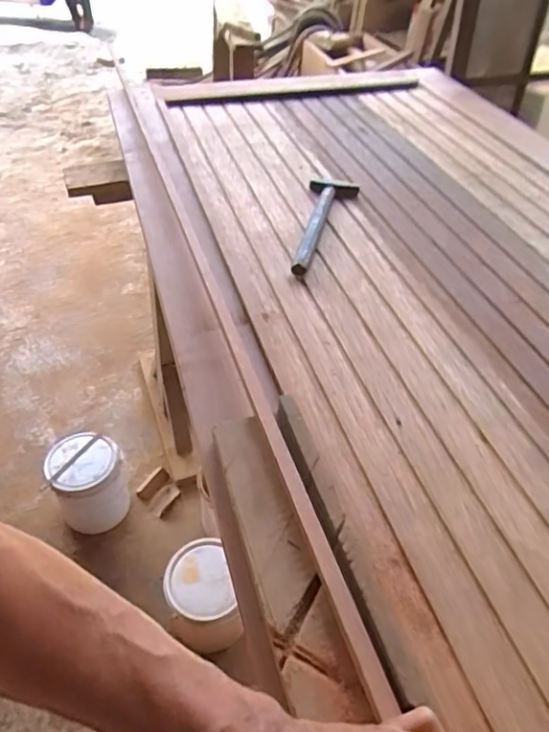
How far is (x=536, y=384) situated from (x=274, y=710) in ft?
1.591

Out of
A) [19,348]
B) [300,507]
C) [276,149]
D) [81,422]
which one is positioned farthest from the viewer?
[19,348]

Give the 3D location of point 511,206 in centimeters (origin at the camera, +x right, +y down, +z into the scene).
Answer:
(42.4, -28.6, 97.1)

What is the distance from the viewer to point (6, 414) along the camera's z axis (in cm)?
169.9

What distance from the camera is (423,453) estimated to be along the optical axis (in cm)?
58.9

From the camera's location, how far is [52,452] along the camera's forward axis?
1.376m

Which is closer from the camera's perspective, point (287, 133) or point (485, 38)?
point (287, 133)

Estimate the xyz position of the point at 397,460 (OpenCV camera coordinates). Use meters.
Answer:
(0.131, 0.100, 0.582)

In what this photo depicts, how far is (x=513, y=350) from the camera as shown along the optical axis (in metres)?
0.704

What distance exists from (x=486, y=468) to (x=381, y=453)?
0.110 metres

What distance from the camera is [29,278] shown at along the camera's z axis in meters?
2.185

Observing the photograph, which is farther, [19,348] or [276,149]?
[19,348]

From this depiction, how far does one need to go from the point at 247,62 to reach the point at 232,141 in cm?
121.3

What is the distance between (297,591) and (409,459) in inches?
7.95

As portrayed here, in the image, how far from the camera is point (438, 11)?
6.291 ft

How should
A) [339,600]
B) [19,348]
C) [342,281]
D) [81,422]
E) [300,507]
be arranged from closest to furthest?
[339,600], [300,507], [342,281], [81,422], [19,348]

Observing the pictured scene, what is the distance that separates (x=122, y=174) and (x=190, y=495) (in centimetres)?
84.3

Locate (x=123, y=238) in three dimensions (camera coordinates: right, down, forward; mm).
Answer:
(-670, -567, 2393)

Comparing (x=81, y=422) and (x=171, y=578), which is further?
(x=81, y=422)

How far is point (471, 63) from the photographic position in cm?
177.8

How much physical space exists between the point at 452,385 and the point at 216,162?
673mm

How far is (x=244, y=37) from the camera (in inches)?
79.01

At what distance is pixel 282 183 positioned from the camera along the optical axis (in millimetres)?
1025
